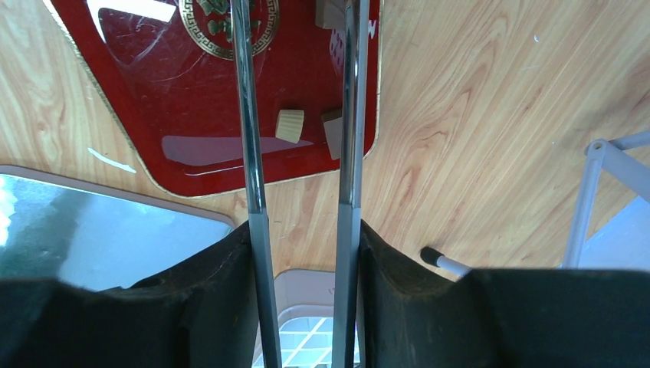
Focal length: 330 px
In terms of distance to the camera, between point (379, 120) and point (576, 153) the larger belongs to point (576, 153).
The distance between the camera and point (615, 280) comes out to 1.3 inches.
Point (448, 66) is at a depth of 9.6 inches.
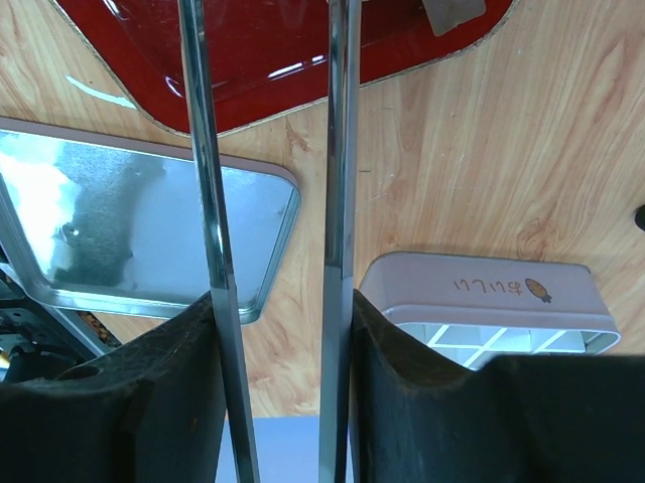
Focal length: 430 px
In terms of distance to the camera, between point (229, 125) and point (241, 189) the larger belongs to point (241, 189).
The distance between the camera and point (78, 308) comes out to 13.6 inches.
Point (146, 82) is at a depth of 7.6 inches.
